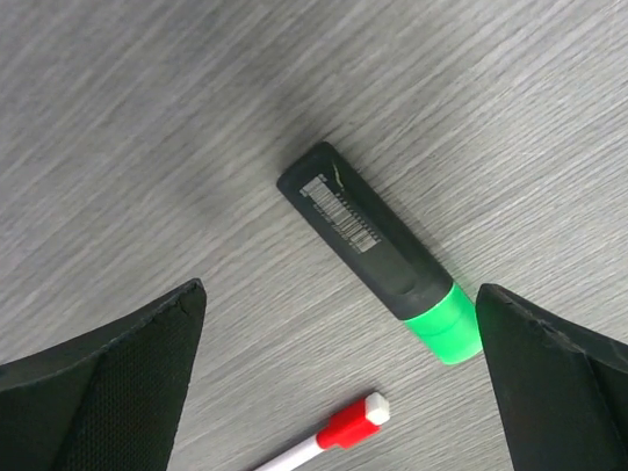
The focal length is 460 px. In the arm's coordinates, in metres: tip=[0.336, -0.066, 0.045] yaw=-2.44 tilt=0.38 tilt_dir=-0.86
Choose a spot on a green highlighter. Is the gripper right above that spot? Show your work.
Green highlighter: pixel (322, 183)
Spot straight below the gripper: (345, 258)
Gap right in the picture ≈ -0.008 m
Gap up in the picture ≈ 0.028 m
Picture right, in the arm's axes = (cos(yaw), sin(yaw)) = (cos(-2.44), sin(-2.44)) = (-0.764, -0.645)
Picture up, in the arm's axes = (-sin(yaw), cos(yaw)) = (0.645, -0.764)
Move = gap right × picture right + gap up × picture up = -0.008 × (-0.764, -0.645) + 0.028 × (0.645, -0.764) = (0.024, -0.016) m
Target = tip + move = (0.336, -0.066) + (0.024, -0.016) = (0.360, -0.082) m
Distance to move = √(0.024² + (-0.016)²) = 0.029 m
Lined up (within 0.02 m)? 0.029 ≥ 0.02, so no
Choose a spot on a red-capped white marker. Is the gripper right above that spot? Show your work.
Red-capped white marker: pixel (360, 420)
Spot straight below the gripper: (345, 258)
Gap right in the picture ≈ 0.006 m
Gap up in the picture ≈ -0.092 m
Picture right, in the arm's axes = (cos(yaw), sin(yaw)) = (cos(-2.44), sin(-2.44)) = (-0.764, -0.645)
Picture up, in the arm's axes = (-sin(yaw), cos(yaw)) = (0.645, -0.764)
Move = gap right × picture right + gap up × picture up = 0.006 × (-0.764, -0.645) + (-0.092) × (0.645, -0.764) = (-0.064, 0.066) m
Target = tip + move = (0.336, -0.066) + (-0.064, 0.066) = (0.272, 0.000) m
Distance to move = √((-0.064)² + 0.066²) = 0.092 m
Lined up (within 0.02 m)? 0.092 ≥ 0.02, so no
